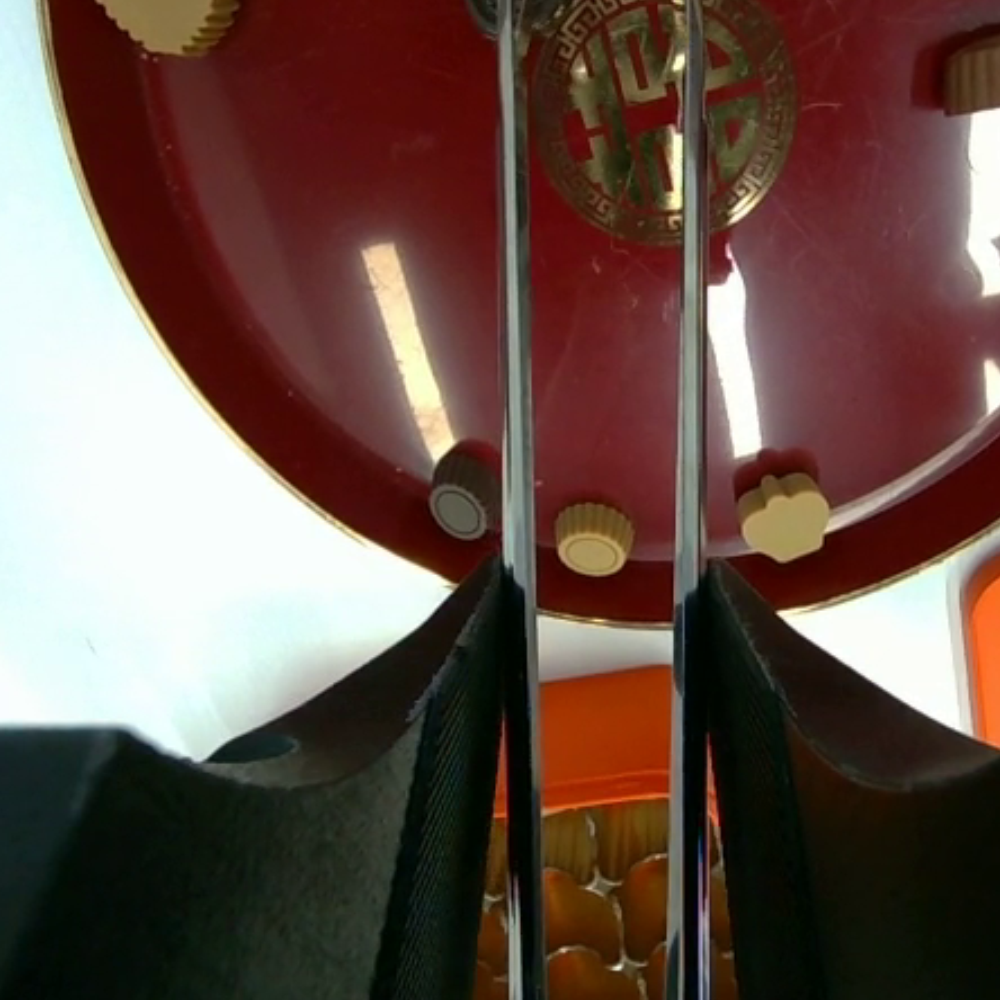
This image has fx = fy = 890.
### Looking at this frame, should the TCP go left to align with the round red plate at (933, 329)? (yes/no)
no

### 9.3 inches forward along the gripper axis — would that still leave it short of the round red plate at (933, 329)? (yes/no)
no

